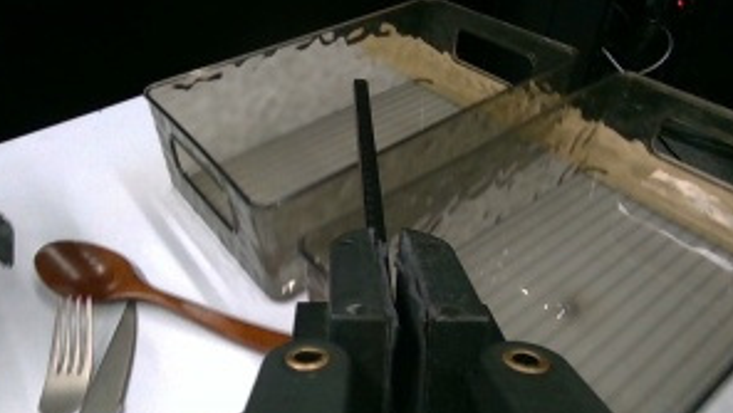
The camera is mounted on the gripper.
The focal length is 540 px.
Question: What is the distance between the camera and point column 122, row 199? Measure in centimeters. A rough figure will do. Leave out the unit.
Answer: 38

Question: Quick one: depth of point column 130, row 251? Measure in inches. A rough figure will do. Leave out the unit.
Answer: 14

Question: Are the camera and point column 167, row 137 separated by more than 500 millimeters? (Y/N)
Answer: N.

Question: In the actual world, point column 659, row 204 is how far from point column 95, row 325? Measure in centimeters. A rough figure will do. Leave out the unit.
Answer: 37

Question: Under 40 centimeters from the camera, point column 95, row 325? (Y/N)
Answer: Y.

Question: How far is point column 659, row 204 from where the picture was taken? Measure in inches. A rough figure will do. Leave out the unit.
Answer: 15

